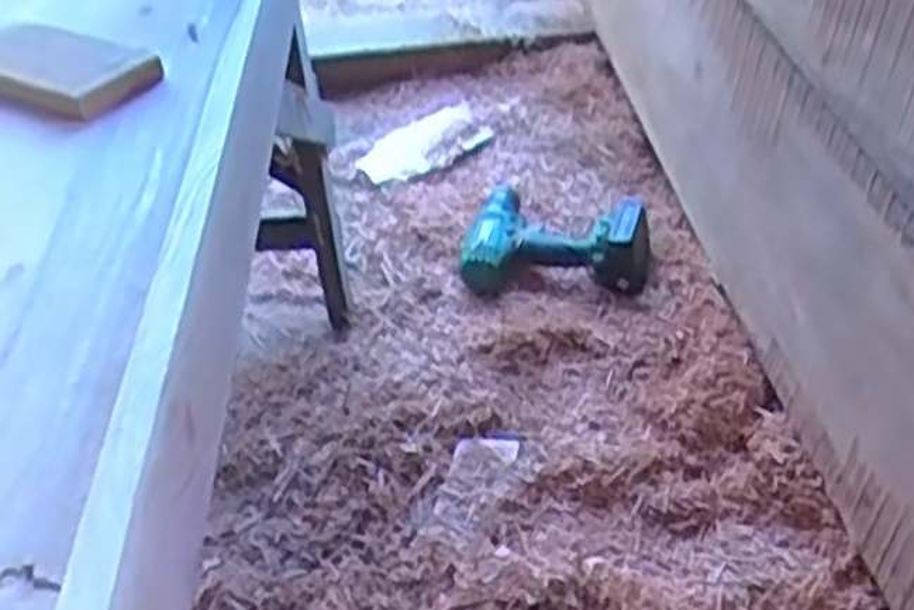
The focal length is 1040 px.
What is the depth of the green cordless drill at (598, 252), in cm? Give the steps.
Edges: (463, 241), (649, 239)
True size ≈ 21.1 cm
Size in pixels = √((649 − 463)² + (241 − 239)²) = 186 px
Distance from the camera = focal length × true size ÷ size in pixels = 1040 × 21.1 ÷ 186 = 118.0 cm
